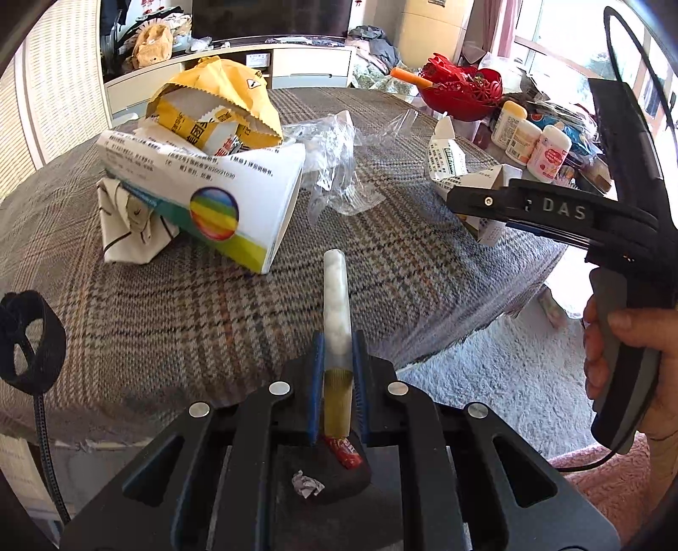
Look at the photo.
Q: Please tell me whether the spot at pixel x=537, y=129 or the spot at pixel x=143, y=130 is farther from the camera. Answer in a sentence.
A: It would be the spot at pixel x=537, y=129.
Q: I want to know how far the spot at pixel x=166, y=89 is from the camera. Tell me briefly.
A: Looks like 108 mm.
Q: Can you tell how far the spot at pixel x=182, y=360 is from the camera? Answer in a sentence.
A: The depth is 110 mm.
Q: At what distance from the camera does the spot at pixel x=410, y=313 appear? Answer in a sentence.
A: The spot at pixel x=410, y=313 sits about 148 mm away.
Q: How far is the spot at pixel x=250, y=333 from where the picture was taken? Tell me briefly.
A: 126 mm or so.
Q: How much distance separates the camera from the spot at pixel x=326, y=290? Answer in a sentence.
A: That's 139 mm.
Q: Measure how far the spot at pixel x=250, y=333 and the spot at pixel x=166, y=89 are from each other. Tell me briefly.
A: About 163 mm apart.
